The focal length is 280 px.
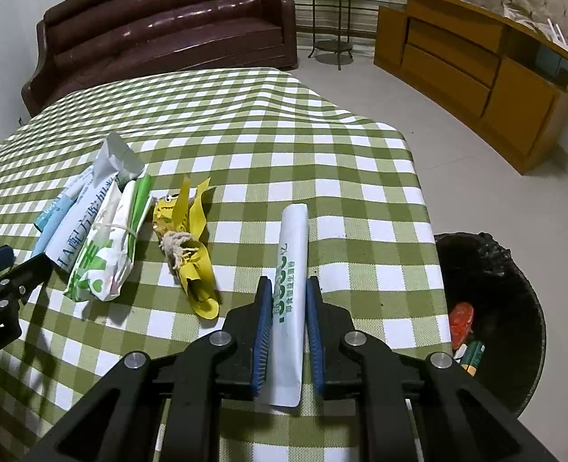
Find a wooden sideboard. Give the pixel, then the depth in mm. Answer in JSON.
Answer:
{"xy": [469, 60], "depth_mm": 988}

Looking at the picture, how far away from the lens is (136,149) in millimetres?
214

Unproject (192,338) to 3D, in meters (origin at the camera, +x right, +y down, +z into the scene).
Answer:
(-0.043, 0.051, 0.121)

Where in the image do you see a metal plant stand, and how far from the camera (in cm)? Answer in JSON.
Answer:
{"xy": [331, 2], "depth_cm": 150.7}

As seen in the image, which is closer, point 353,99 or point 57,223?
point 57,223

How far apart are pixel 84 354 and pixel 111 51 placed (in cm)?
212.8

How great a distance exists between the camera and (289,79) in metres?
0.326

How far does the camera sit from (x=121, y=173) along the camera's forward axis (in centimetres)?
17.0

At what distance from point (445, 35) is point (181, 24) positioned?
1.719 metres

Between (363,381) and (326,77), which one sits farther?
(326,77)

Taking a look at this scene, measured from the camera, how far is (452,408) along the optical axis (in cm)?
4.7

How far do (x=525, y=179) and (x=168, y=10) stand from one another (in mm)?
2533

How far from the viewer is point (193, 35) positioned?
1429mm

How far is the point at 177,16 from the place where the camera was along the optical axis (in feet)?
4.714

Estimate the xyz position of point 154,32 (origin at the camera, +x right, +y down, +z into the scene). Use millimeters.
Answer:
(-926, -1373, 1433)

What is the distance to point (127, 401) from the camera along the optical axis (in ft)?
0.164

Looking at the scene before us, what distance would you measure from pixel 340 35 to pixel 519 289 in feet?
7.102

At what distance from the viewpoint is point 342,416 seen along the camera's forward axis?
93mm
